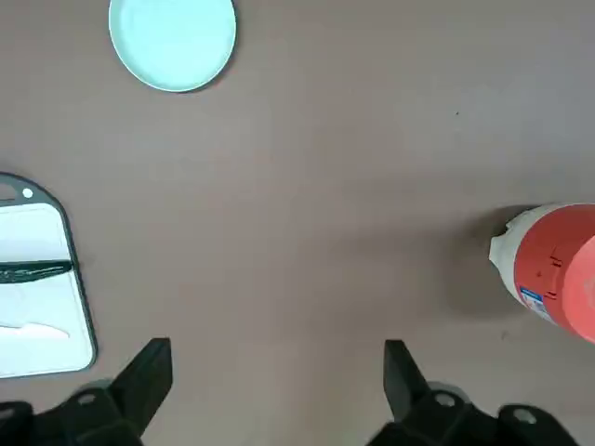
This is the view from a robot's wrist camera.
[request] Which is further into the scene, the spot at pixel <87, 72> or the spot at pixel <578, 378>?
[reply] The spot at pixel <578, 378>
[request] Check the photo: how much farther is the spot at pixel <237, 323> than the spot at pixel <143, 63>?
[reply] 3.6 in
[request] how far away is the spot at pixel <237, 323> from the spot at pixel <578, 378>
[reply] 23.7 in
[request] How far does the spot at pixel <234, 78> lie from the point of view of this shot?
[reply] 20.8 in
